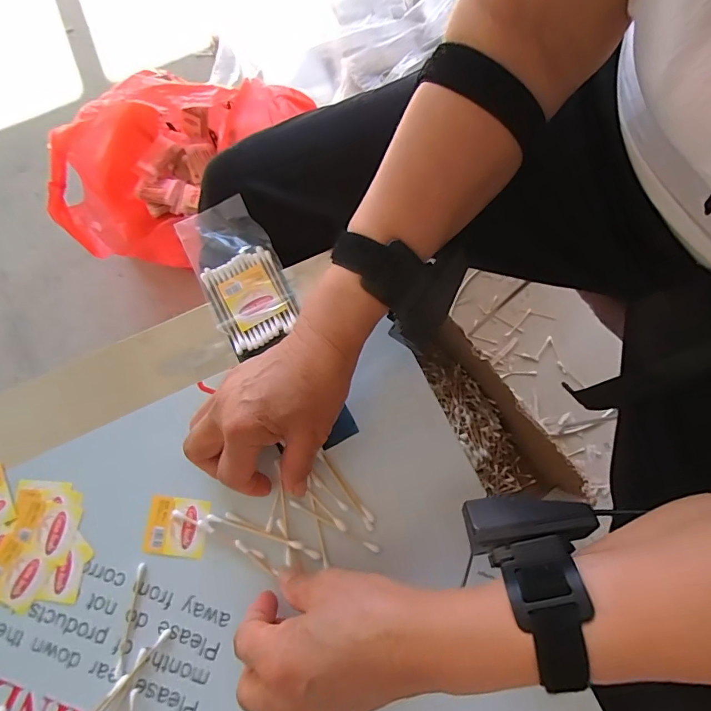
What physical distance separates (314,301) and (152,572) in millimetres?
224

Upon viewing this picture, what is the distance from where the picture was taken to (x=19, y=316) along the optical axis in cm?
81.8

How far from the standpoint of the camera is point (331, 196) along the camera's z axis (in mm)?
344

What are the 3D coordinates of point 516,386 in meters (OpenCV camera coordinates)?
(0.290, 0.055, 0.797)

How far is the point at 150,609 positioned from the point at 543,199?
404 mm

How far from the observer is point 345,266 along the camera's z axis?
26.9cm

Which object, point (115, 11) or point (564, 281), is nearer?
point (564, 281)

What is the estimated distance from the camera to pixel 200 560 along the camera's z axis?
31.6cm

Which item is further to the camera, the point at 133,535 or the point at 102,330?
the point at 102,330

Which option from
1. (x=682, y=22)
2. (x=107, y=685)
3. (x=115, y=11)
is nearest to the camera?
(x=682, y=22)

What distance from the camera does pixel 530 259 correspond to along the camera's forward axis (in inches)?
13.55

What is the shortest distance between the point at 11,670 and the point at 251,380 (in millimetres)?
258

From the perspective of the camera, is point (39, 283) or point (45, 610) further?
point (39, 283)

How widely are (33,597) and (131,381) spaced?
16.0cm

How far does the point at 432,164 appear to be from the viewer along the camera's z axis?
246 mm

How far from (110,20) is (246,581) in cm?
127.0

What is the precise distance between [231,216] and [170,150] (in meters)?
0.565

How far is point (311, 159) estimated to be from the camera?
0.334 metres

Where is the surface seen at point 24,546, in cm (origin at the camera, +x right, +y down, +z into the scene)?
(-23.5, 13.5, 31.5)

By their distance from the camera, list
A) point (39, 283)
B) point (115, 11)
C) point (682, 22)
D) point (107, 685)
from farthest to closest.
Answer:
point (115, 11)
point (39, 283)
point (107, 685)
point (682, 22)

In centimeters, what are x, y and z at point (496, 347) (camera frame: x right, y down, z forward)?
(25.7, -1.5, 81.0)

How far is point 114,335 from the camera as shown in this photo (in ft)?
2.742

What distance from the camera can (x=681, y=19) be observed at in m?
0.162
